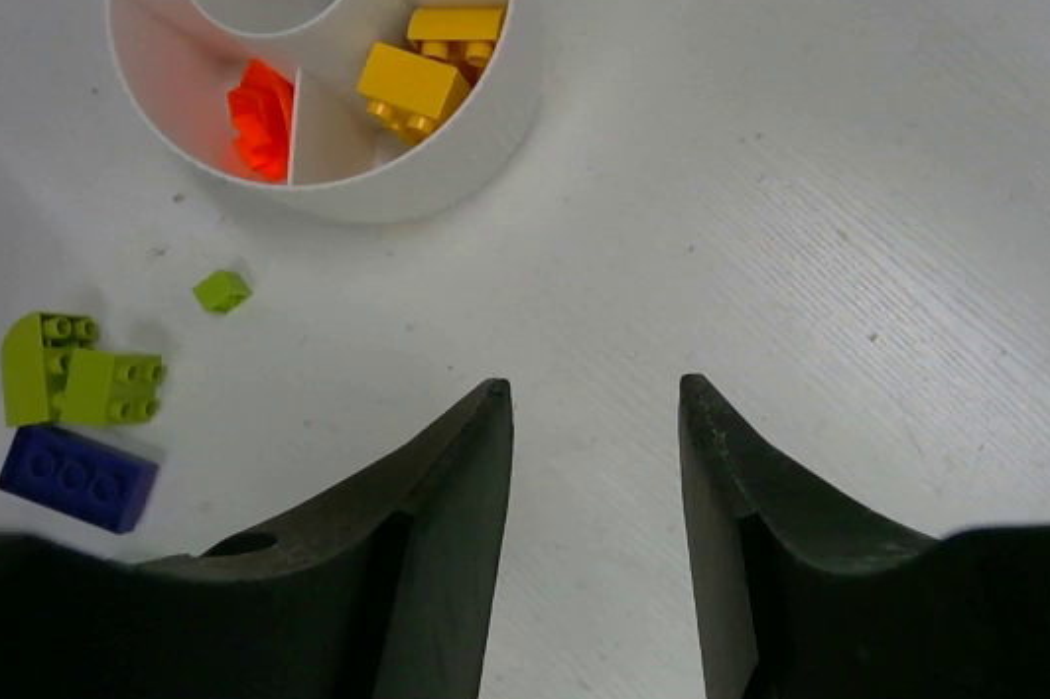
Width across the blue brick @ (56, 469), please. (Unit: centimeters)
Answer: Approximately 3.3 cm.
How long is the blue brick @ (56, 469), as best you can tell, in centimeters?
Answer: Approximately 6.6 cm.
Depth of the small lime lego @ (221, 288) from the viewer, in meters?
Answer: Approximately 0.336 m.
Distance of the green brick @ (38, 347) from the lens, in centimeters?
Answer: Approximately 32.2 cm.
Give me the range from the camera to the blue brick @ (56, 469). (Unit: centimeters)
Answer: Approximately 33.7 cm.
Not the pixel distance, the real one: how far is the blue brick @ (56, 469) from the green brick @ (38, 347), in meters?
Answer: Approximately 0.057 m.
